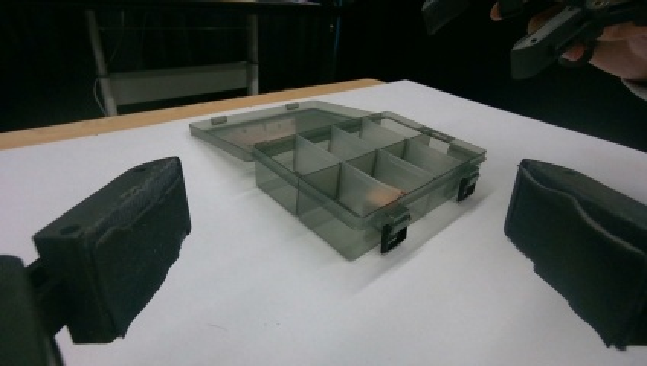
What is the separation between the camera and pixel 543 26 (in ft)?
0.629

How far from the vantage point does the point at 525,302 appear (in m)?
0.224

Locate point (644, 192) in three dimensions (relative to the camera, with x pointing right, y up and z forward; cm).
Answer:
(37.5, -1.1, 38.4)

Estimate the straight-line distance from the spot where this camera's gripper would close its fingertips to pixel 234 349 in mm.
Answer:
127

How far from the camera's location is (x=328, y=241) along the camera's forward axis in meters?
0.254

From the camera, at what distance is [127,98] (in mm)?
1590

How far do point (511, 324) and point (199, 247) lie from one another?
215mm

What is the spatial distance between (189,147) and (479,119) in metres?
0.469

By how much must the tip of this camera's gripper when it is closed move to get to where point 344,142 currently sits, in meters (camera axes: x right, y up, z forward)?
(0.016, 0.037, 0.234)

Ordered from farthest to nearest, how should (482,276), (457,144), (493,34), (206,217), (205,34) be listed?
(205,34) > (493,34) > (457,144) > (206,217) > (482,276)

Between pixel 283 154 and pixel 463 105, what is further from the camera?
pixel 463 105

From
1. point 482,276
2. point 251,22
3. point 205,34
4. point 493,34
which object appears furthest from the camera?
point 205,34

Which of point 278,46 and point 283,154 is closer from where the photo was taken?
point 283,154

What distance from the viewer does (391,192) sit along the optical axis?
0.823 feet

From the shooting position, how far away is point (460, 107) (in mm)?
618

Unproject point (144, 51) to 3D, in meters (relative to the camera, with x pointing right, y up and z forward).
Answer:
(-0.909, 0.670, 1.664)

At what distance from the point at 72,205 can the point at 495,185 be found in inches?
15.90

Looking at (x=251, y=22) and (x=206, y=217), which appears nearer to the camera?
(x=206, y=217)

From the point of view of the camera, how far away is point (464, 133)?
0.501 metres

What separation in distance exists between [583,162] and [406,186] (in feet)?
1.054

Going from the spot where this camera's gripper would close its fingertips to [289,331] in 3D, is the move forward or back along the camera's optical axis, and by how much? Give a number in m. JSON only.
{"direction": "forward", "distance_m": 0.081}

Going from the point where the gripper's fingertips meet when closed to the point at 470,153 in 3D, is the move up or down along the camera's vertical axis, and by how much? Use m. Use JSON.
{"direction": "up", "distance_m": 0.026}

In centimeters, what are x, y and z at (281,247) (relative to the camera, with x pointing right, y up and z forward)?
(-3.1, -4.8, 24.7)

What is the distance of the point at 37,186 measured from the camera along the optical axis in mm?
278

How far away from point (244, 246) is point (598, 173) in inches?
17.75

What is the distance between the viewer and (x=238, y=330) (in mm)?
186

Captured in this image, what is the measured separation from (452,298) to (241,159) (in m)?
0.218
